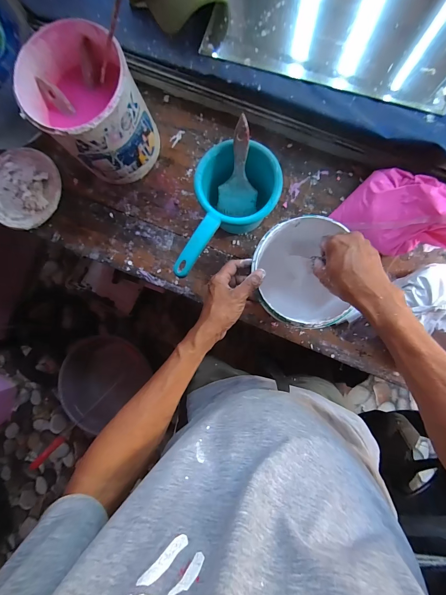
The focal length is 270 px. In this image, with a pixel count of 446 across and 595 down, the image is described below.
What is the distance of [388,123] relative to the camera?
0.50 metres

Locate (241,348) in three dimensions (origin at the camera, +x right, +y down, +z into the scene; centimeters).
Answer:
(9.5, 26.0, 137.9)

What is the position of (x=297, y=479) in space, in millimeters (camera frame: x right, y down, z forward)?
(71, 172, 256)

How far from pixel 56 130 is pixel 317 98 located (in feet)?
1.56

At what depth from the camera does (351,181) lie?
22.29 inches

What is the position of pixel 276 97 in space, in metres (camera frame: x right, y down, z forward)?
(0.103, -0.387, 0.523)

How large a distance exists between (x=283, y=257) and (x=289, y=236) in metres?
0.04

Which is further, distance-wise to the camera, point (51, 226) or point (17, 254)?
point (17, 254)

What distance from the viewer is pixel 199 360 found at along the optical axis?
14.41 inches

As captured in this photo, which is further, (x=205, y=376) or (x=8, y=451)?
(x=8, y=451)

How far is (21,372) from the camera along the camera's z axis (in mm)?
1432

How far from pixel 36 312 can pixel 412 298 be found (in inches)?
63.71

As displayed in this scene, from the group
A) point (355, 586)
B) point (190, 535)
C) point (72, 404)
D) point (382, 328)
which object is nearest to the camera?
point (355, 586)

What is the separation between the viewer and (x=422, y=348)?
281 millimetres

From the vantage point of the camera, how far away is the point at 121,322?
136.6cm

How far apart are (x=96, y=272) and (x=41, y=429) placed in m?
0.86

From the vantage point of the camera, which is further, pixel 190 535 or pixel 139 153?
pixel 139 153

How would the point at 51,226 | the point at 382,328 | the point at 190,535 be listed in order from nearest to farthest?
1. the point at 190,535
2. the point at 382,328
3. the point at 51,226

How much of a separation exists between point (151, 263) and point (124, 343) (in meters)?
0.89

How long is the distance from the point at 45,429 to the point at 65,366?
429 mm

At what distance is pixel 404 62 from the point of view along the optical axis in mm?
817

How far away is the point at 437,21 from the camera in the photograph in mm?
715

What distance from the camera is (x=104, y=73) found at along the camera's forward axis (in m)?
0.48
